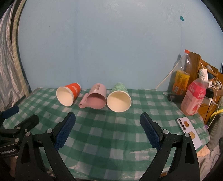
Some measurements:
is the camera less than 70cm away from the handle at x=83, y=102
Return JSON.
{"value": true}
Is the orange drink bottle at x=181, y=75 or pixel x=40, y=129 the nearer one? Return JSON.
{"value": "pixel x=40, y=129"}
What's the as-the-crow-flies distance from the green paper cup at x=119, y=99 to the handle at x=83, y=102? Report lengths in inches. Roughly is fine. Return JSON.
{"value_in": 6}
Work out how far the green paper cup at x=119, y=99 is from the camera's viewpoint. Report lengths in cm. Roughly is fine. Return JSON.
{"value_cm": 36}
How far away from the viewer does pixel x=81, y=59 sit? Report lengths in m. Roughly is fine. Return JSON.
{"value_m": 0.39}
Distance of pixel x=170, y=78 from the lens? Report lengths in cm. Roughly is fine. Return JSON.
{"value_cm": 40}
